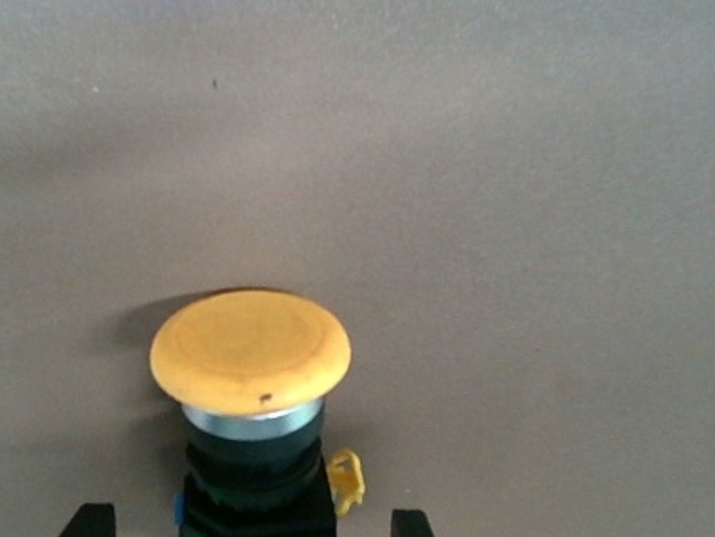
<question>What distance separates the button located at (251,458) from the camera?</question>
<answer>5.0 inches, roughly.</answer>
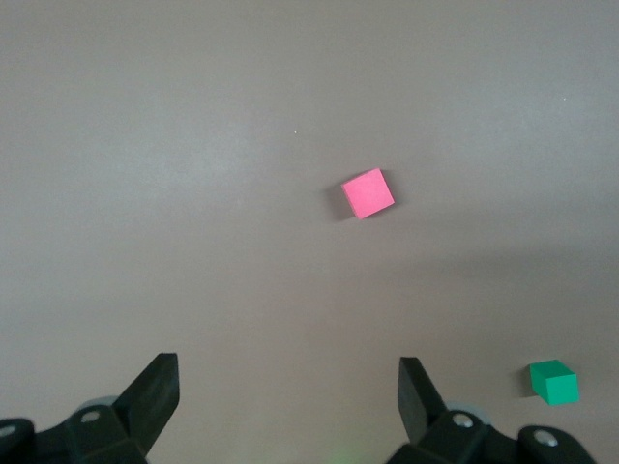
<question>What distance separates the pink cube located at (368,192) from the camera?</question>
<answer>22.3 inches, roughly.</answer>
